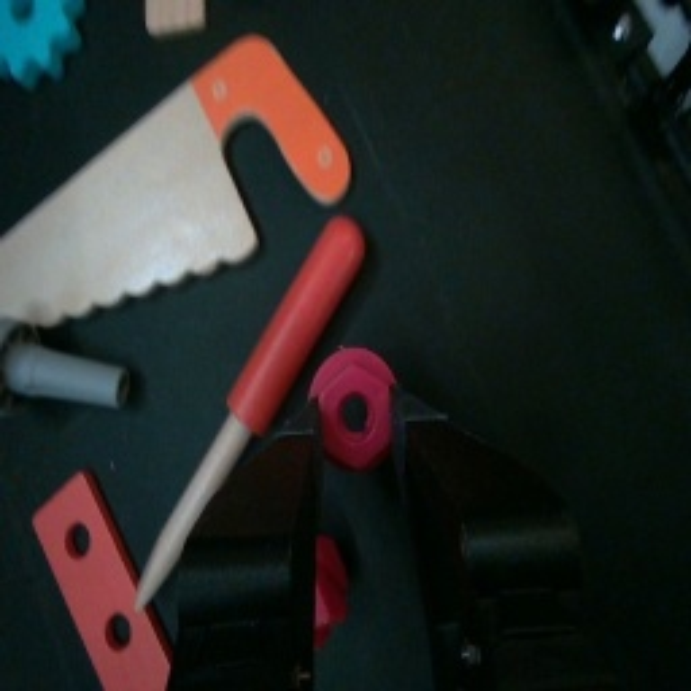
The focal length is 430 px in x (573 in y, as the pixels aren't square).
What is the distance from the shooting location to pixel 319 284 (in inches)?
5.73

